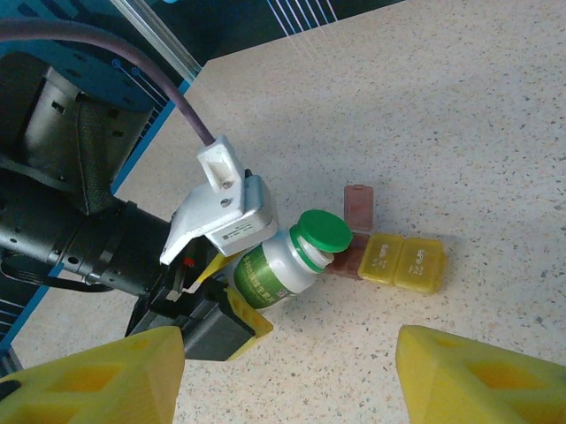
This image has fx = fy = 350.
Which way must the yellow container @ (407, 262) move to reach the white bottle, left or right?
Left.
If we want the gripper closer to the dark red container @ (345, 262), do we nudge it right or left?
Right.
Moving forward 10 in, would the gripper's fingertips go farther than the white bottle? Reply YES or NO.
YES.
